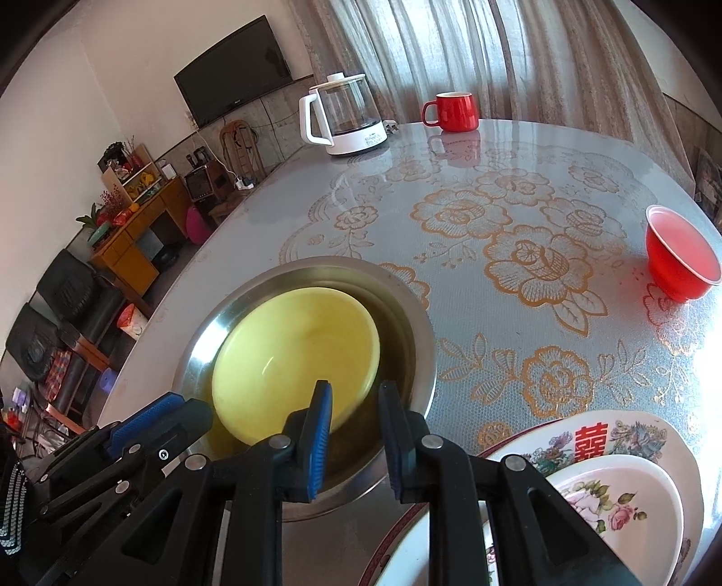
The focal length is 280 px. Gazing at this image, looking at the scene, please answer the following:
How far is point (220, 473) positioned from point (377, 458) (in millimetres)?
65

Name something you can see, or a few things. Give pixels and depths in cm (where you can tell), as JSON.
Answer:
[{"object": "small red bowl", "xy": [682, 253]}, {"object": "red character", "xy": [596, 440]}, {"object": "red mug", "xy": [454, 112], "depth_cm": 43.2}]

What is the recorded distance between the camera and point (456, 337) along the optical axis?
189 millimetres

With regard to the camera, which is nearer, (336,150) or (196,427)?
(196,427)

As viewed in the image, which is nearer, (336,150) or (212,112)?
(336,150)

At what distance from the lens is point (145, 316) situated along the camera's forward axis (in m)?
1.893

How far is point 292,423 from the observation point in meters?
0.089

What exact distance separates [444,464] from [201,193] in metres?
2.755

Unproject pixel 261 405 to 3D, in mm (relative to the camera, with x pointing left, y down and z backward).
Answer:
(67, 64, -182)

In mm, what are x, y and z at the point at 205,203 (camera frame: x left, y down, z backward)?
(1375, -1019, -2127)

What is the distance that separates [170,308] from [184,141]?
252.7 centimetres

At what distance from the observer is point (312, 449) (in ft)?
0.245

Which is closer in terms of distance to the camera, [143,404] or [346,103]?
[143,404]

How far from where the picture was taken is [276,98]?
1.470 m

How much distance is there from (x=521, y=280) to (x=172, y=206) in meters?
2.946

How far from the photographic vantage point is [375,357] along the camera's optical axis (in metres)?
0.148

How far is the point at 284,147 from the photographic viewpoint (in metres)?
1.789

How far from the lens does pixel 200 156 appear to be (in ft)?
6.291
